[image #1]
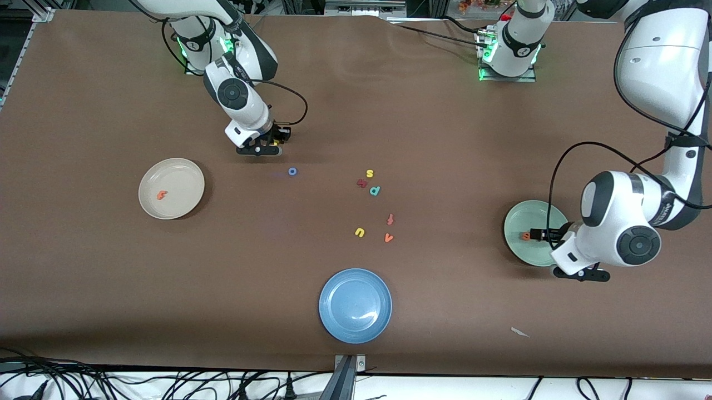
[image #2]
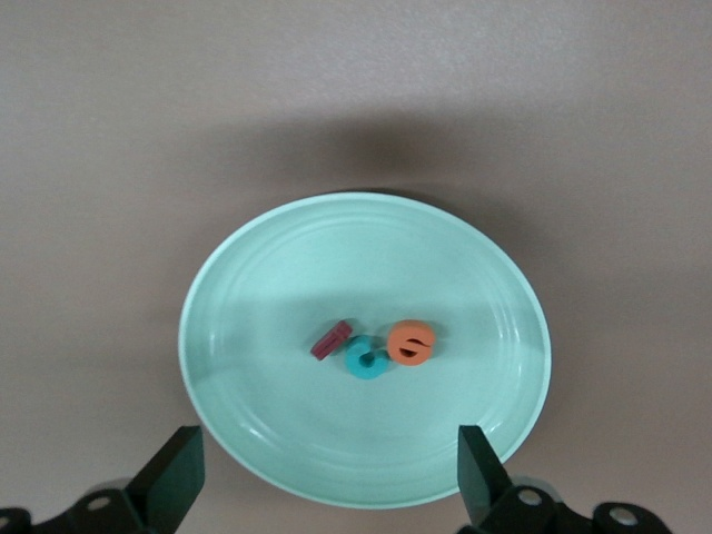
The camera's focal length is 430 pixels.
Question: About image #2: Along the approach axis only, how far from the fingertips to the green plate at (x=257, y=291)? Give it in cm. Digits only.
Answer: 7.1

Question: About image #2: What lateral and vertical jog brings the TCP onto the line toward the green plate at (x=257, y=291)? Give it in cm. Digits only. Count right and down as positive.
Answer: [-4.4, -4.6]

